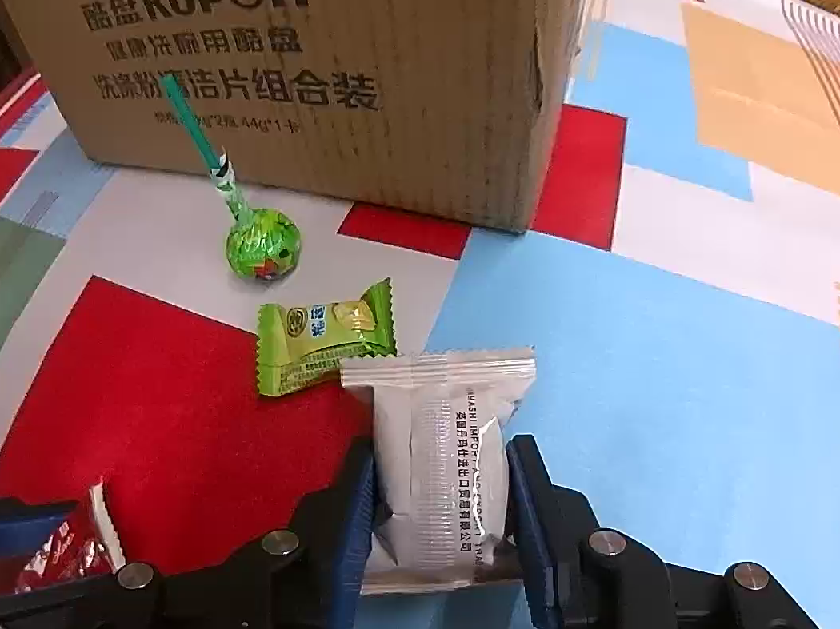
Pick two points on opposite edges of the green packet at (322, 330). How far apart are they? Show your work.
Actual size ≈ 2.2 cm
Edges: (317, 303), (333, 378)
Apparent size = √((333 - 317)² + (378 - 303)²) = 77 px
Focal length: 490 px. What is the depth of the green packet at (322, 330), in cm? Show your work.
Depth = focal length × actual size / apparent size = 490 × 2.2 / 77 = 14.0 cm
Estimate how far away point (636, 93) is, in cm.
21.3
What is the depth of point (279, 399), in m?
0.142
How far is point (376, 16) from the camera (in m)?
0.104
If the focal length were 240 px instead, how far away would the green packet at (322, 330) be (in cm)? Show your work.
Depth = focal length × actual size / apparent size = 240 × 2.2 / 77 = 6.9 cm
